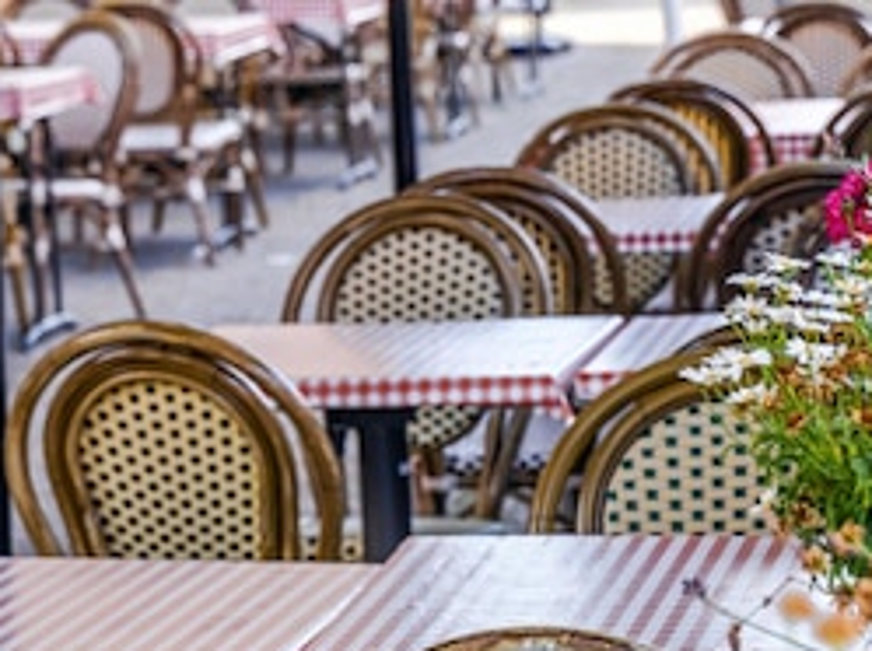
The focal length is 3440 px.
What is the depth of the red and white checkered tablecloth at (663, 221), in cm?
712.9
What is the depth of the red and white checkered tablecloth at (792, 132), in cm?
847.7
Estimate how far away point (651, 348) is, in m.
5.76
